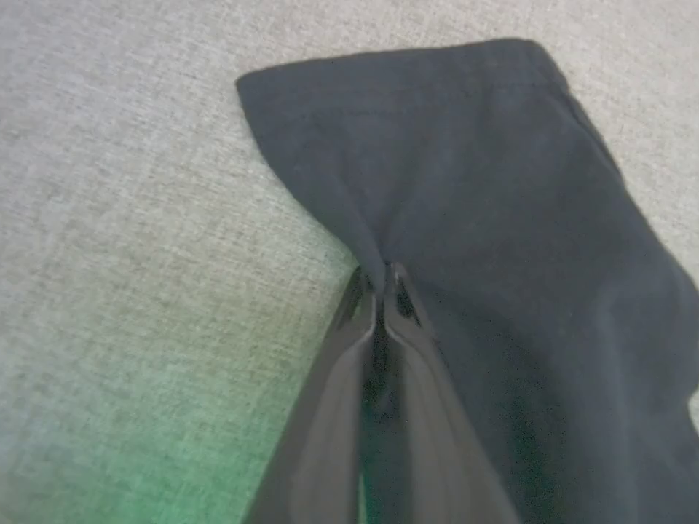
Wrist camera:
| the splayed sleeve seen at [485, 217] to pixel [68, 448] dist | 131 mm |
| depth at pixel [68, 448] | 89 mm |
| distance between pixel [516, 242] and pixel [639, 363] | 55 mm |
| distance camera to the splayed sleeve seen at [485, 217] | 114 mm |
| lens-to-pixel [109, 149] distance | 104 mm |
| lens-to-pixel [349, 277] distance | 103 mm |
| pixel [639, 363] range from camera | 109 mm |
